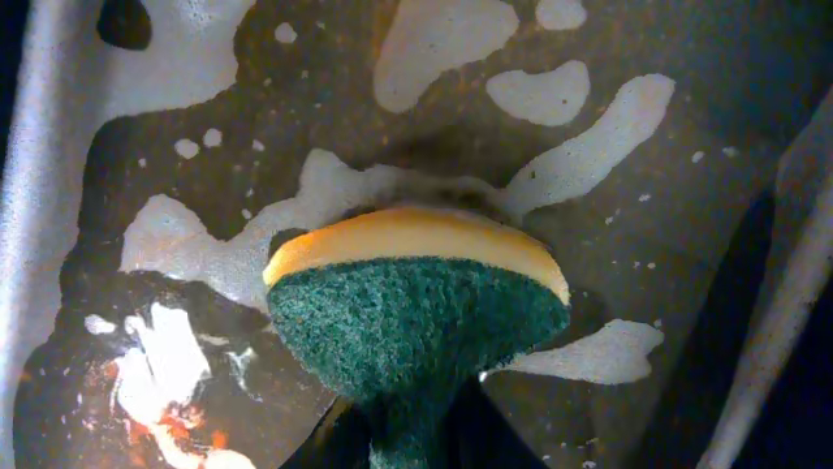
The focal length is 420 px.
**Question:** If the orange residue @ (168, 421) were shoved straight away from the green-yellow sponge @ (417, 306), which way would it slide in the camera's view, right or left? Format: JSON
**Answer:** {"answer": "left"}

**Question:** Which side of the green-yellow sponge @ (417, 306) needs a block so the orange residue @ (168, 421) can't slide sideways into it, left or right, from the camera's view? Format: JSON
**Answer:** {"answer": "left"}

